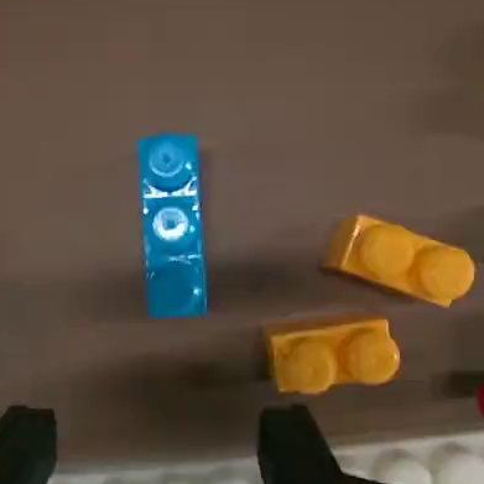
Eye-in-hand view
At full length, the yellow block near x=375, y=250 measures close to 0.073 m.
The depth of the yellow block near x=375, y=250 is 0.233 m.
